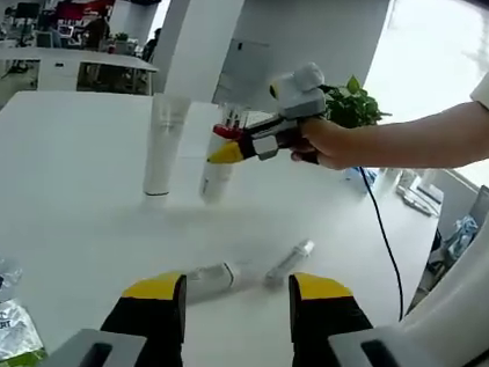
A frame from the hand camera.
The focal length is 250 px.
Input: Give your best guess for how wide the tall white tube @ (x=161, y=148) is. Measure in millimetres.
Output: I'd estimate 45 mm.
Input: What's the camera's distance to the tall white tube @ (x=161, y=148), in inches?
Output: Around 13.4 in.
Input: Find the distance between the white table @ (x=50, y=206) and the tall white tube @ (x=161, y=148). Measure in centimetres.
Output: My estimate is 20.0 cm.
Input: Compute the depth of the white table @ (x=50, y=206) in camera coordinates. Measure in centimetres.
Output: Around 28.9 cm.
